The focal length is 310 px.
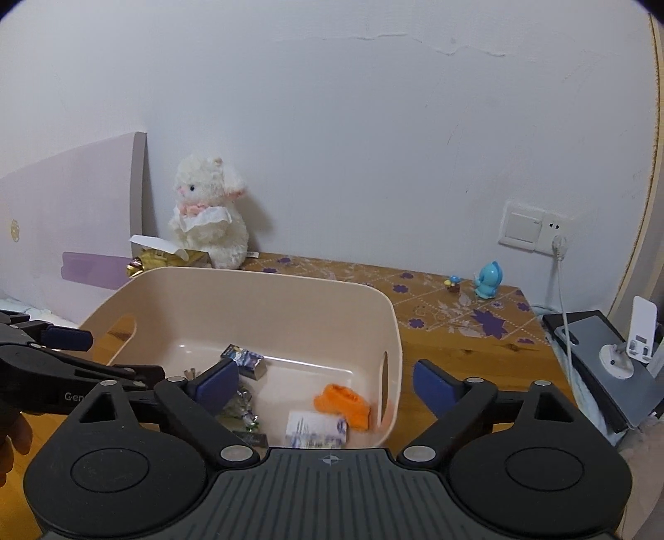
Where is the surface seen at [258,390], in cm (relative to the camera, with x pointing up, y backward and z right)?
(-11.3, -33.6, -8.4)

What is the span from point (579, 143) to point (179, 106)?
82.7 cm

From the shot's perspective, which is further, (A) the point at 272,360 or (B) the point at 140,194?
(B) the point at 140,194

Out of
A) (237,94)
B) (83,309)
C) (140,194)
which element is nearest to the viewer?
(237,94)

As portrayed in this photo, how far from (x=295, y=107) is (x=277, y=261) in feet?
1.013

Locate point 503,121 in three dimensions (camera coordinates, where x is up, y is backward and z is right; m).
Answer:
(0.308, -0.439, 0.313)

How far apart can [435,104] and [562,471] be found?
22.33 inches

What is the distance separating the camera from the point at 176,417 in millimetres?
67

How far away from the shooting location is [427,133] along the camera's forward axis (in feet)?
1.584

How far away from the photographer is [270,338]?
1.204 feet

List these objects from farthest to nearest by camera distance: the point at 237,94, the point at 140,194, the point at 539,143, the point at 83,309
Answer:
the point at 83,309 > the point at 140,194 > the point at 237,94 > the point at 539,143

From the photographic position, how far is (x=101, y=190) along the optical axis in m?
0.571

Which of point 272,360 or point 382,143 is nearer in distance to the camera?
point 272,360

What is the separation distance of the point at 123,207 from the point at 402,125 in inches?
24.37

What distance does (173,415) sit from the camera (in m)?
0.068

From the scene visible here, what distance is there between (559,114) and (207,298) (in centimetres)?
67.7

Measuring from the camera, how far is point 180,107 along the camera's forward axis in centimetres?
51.9

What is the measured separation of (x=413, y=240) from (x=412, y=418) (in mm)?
374

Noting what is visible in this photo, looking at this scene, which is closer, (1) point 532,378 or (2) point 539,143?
(1) point 532,378

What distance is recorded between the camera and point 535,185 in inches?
18.94

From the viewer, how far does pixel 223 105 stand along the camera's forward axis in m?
0.510

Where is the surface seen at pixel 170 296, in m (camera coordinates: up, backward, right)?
(-0.006, -0.351, -0.202)

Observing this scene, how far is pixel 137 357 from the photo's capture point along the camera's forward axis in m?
0.317
